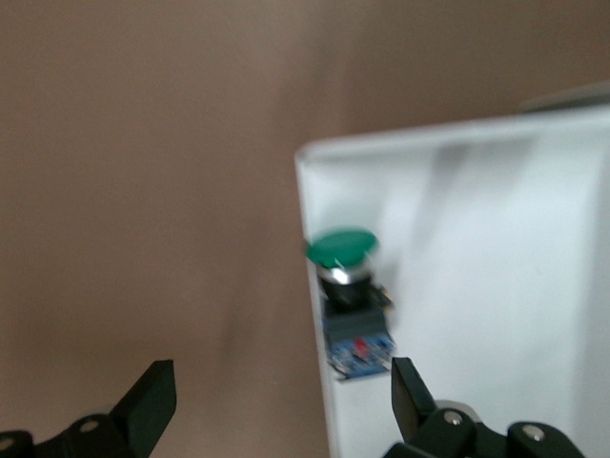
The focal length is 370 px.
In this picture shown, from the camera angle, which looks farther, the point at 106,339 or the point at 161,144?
the point at 106,339

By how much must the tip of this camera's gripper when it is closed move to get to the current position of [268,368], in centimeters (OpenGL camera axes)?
(-2.4, -6.2, -16.1)

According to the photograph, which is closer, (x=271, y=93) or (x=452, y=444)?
(x=452, y=444)

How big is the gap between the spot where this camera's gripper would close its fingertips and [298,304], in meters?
0.146

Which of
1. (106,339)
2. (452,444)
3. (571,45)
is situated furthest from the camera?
(106,339)

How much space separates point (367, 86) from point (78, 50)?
206 millimetres

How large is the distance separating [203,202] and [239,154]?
0.048m

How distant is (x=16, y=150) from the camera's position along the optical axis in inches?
10.85

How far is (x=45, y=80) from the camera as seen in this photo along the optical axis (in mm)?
263

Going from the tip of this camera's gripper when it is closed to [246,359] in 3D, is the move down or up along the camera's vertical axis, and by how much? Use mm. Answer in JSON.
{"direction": "down", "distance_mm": 53}

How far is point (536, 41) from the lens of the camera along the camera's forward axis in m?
0.257

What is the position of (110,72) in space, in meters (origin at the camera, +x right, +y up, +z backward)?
(-0.141, 0.114, -0.262)

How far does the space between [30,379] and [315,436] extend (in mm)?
260

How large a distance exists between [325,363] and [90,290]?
0.205m

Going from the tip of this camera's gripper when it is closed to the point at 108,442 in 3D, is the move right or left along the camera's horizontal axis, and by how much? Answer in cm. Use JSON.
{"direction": "left", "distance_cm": 4.1}

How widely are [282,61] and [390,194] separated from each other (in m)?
0.122

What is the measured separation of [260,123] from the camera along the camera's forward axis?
272 mm

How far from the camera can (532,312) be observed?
27.6 centimetres

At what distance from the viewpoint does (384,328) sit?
22.7 cm

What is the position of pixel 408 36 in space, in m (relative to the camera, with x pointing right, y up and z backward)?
(0.071, 0.135, -0.256)

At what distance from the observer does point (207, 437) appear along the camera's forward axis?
1.107ft

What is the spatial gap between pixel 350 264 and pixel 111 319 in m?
0.217

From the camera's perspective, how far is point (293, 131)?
0.895 ft

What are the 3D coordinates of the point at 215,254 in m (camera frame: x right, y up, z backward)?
(-0.074, -0.019, -0.298)

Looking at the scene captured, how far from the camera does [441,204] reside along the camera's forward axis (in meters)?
0.269

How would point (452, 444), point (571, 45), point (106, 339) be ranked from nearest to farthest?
point (452, 444), point (571, 45), point (106, 339)
